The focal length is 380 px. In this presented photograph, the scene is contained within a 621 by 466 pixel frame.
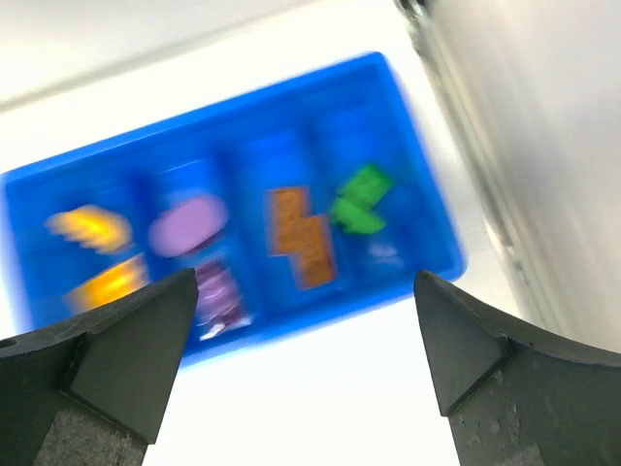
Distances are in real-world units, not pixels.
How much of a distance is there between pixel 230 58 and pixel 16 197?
0.809 ft

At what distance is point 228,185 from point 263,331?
16.2 centimetres

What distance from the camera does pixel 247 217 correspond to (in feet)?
1.28

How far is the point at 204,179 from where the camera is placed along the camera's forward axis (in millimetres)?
398

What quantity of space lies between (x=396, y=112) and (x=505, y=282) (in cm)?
20.2

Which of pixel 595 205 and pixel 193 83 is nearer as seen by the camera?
pixel 595 205

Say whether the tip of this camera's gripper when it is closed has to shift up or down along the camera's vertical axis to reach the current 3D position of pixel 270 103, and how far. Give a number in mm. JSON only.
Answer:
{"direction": "up", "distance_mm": 130}

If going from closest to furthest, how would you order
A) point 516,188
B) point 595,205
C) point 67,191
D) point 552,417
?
point 552,417
point 595,205
point 67,191
point 516,188

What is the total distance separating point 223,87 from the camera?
1.358ft

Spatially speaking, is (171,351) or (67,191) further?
(67,191)

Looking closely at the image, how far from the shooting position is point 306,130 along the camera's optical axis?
0.40 meters

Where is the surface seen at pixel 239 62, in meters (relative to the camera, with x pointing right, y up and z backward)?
(-0.088, 0.185, -0.417)

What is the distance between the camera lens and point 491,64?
37.3 centimetres

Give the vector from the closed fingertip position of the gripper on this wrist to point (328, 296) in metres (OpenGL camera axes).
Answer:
(0.015, -0.045, -0.218)

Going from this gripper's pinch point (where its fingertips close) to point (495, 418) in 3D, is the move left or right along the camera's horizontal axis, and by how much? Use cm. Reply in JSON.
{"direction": "right", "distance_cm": 4.4}

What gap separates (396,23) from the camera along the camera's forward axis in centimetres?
41.9

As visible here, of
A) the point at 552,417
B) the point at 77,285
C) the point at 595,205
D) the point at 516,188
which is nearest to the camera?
the point at 552,417

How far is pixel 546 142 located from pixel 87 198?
45.0 cm

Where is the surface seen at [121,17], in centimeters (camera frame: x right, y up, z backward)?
(-18.4, 19.8, -35.1)

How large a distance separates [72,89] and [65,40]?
0.07m

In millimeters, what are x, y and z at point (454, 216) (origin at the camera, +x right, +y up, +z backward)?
(139, 14, -391)

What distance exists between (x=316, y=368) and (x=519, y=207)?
267 mm

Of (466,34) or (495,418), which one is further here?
(466,34)

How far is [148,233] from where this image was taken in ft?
1.20

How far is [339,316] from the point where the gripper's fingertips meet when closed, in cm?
17.0

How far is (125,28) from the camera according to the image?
36.4cm

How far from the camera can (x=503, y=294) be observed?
37.9 cm
